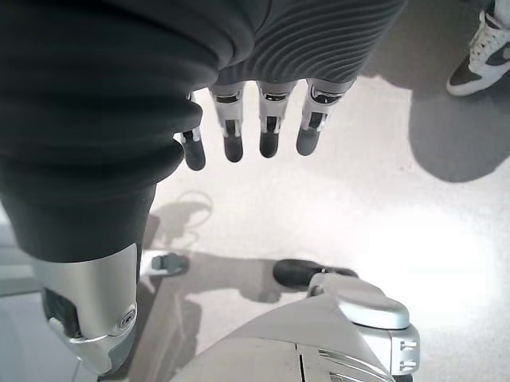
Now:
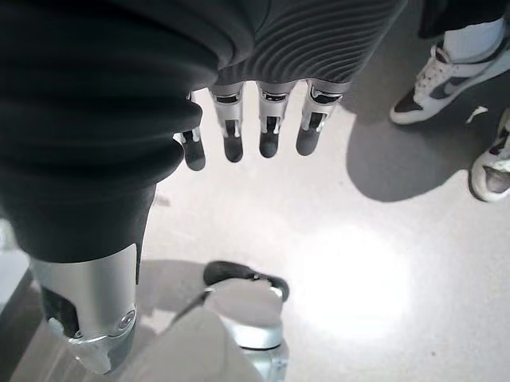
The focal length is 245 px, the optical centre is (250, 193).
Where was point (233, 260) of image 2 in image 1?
[299, 256]
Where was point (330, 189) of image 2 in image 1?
[389, 176]
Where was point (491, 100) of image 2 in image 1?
out of view
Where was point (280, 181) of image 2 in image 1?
[335, 175]
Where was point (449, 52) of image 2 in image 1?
[502, 16]
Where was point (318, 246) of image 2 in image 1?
[384, 235]
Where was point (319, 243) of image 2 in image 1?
[384, 232]
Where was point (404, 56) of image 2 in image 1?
[455, 21]
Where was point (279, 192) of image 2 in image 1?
[335, 186]
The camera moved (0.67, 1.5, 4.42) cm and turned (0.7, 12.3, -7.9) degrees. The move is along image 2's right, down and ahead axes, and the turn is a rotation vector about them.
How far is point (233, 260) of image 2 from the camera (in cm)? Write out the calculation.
Match in image 1: (299, 256)
Lens distortion: small
Corrected for the turn = (299, 256) rotated by (-0.7, -12.3, 7.9) degrees = (237, 261)
Parallax in x = 237 − 233 = 4 px, too small to triangulate
Estimated depth ≈ 57.6 cm
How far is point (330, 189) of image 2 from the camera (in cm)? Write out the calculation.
Match in image 1: (389, 176)
Lens distortion: small
Corrected for the turn = (389, 176) rotated by (-0.7, -12.3, 7.9) degrees = (327, 195)
Parallax in y = 195 − 189 = 6 px, too small to triangulate
Estimated depth ≈ 60.0 cm
